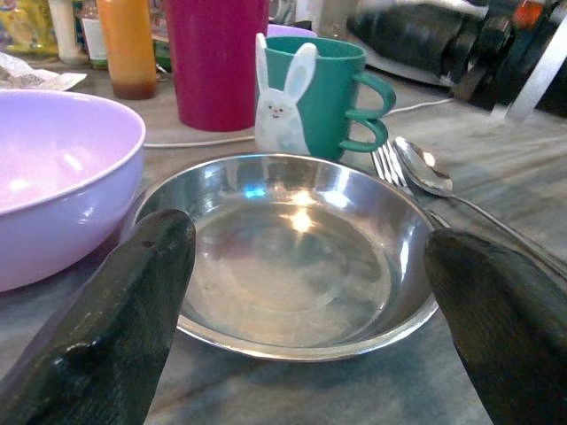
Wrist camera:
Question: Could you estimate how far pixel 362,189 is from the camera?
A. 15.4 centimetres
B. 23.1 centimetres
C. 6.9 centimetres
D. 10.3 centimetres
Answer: B

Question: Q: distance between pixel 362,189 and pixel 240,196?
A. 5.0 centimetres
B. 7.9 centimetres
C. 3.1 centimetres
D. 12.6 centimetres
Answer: B

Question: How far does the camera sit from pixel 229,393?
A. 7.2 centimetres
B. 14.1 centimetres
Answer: B

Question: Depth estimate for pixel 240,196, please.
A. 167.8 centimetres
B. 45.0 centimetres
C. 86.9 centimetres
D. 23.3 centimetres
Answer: D

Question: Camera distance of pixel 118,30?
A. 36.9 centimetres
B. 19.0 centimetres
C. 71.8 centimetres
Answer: A

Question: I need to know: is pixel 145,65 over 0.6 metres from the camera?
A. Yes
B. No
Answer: B

